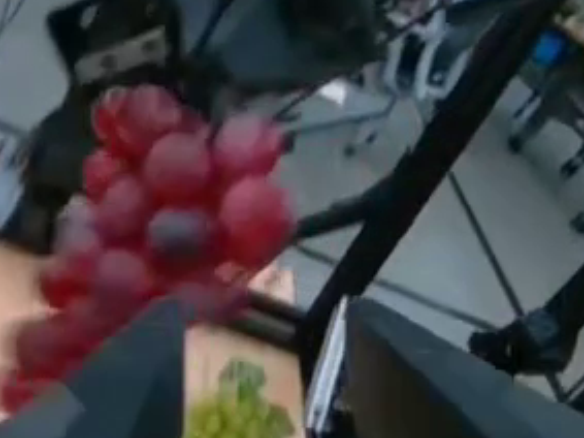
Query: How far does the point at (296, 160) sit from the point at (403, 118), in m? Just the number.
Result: 1.40
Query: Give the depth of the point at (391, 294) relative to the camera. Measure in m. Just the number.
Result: 2.96
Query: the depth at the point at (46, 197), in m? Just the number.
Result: 0.72
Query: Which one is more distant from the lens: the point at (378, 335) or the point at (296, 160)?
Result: point at (296, 160)
